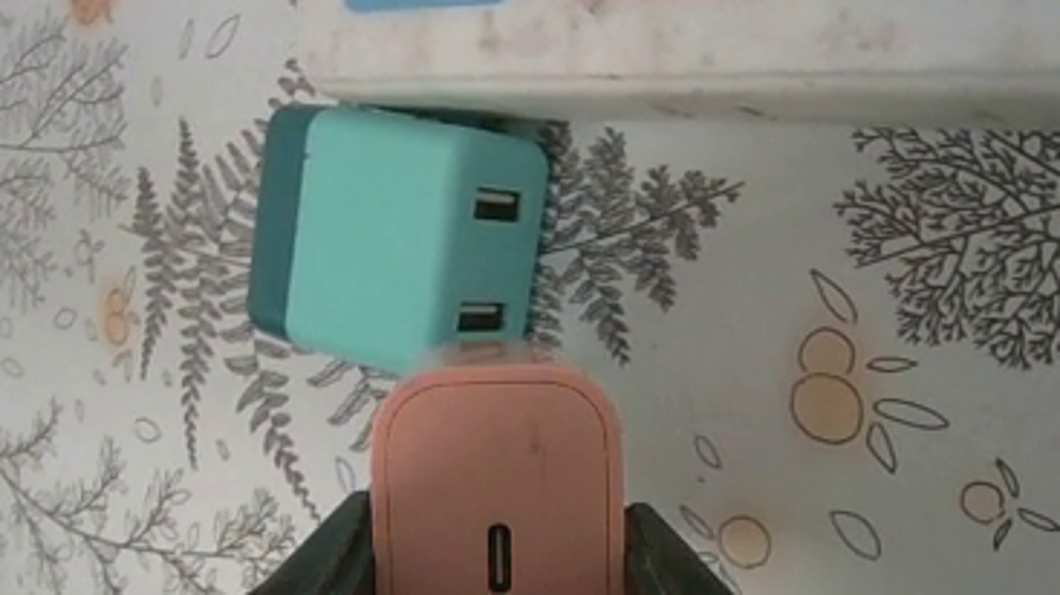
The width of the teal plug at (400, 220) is 4.9 centimetres.
